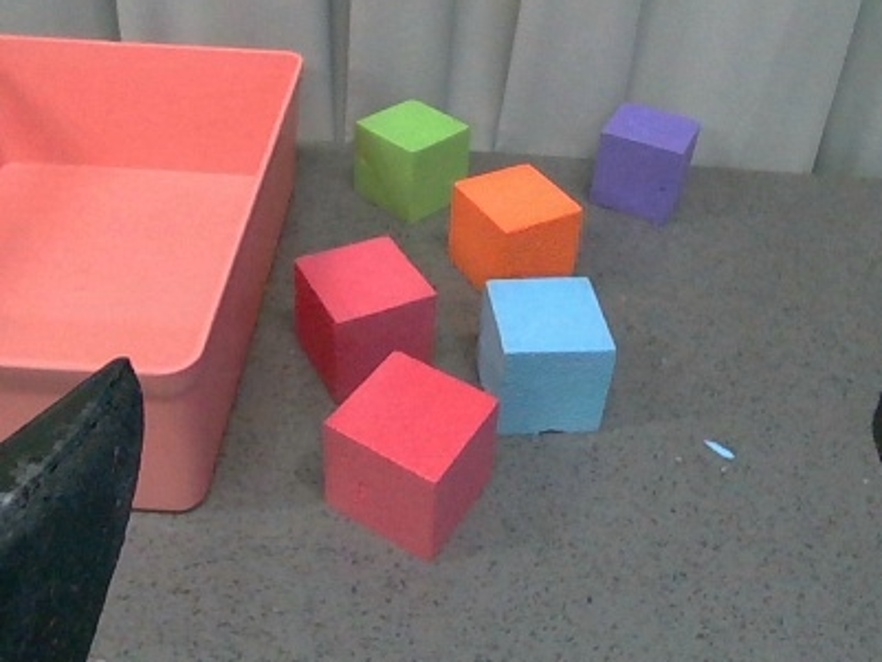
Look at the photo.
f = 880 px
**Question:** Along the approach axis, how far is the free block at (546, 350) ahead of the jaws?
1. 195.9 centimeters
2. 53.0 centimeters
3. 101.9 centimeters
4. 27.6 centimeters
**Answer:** 4

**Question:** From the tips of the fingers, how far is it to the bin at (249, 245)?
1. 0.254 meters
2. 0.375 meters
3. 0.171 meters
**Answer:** 2

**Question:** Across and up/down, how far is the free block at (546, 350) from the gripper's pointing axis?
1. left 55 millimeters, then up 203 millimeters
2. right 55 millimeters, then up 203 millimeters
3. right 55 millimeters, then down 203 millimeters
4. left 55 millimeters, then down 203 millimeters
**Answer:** 3

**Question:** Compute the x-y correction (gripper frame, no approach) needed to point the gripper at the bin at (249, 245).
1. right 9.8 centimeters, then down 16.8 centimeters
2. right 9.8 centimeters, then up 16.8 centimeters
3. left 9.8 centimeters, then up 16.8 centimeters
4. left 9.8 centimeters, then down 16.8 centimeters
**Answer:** 4

